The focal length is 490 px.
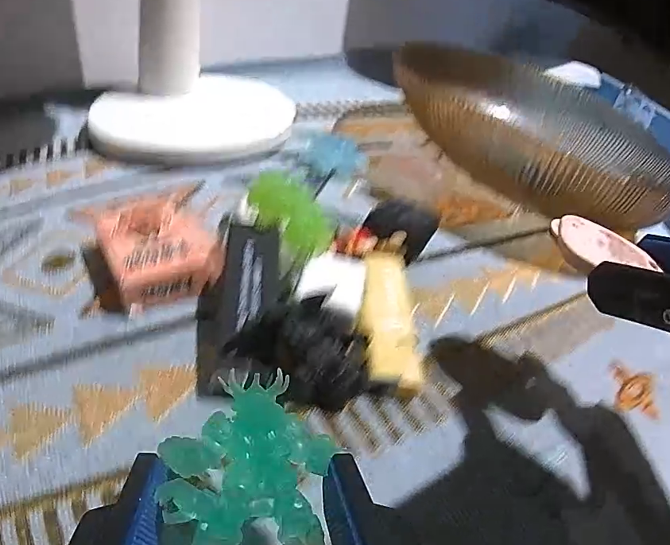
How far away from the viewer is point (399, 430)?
0.178m

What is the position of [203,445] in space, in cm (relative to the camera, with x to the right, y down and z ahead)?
(-3.1, 4.2, 10.9)

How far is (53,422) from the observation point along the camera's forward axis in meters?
0.149

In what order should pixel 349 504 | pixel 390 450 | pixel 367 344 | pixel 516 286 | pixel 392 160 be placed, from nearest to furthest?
1. pixel 349 504
2. pixel 390 450
3. pixel 367 344
4. pixel 516 286
5. pixel 392 160

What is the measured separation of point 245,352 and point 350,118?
29.5 centimetres

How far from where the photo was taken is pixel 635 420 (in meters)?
0.207

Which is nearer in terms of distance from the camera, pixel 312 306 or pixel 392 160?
pixel 312 306

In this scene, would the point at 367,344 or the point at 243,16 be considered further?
the point at 243,16

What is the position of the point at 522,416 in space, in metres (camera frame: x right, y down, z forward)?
(0.084, 0.059, 0.196)

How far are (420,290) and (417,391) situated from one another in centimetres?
7.1

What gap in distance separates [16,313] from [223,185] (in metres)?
0.148

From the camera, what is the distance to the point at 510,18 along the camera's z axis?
59.2 centimetres

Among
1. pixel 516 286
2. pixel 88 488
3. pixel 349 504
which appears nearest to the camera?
pixel 349 504

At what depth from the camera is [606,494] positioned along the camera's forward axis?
17.1 cm

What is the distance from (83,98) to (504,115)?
409mm

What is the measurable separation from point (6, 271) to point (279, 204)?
0.459ft

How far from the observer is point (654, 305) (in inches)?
5.34

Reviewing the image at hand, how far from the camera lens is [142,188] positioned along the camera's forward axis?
0.276m

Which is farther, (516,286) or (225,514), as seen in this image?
(516,286)

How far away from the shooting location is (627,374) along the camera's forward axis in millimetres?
232

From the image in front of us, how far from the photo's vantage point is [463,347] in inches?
8.69

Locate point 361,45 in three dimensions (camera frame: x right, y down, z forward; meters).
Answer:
(0.039, -0.255, 0.510)

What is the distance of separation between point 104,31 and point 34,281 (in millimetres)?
273
